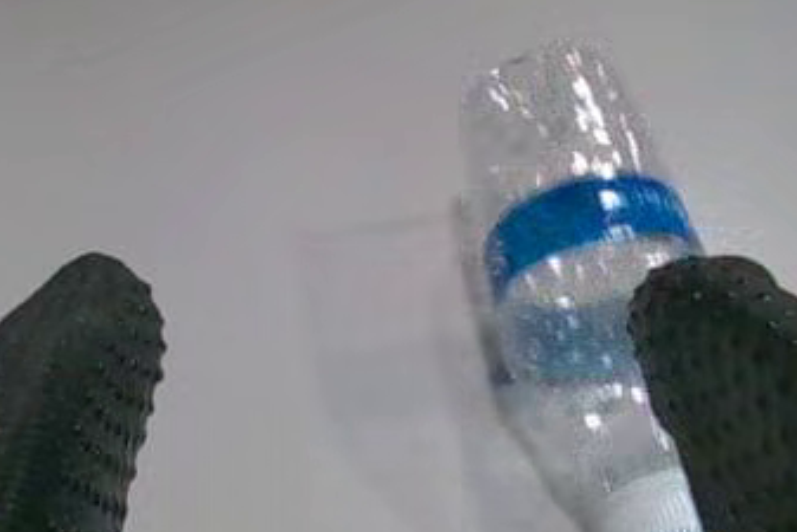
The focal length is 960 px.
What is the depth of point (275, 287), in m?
0.293
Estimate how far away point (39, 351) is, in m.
0.079
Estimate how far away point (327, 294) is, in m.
0.288
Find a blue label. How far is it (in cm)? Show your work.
Pixel: (585, 213)
Edges: (486, 251), (681, 204)
Apparent size = sqrt((681 - 486)^2 + (251 - 204)^2) = 201 px
True size: about 4.5 cm
Depth = focal length * true size / apparent size = 960 * 4.5 / 201 = 21.5 cm
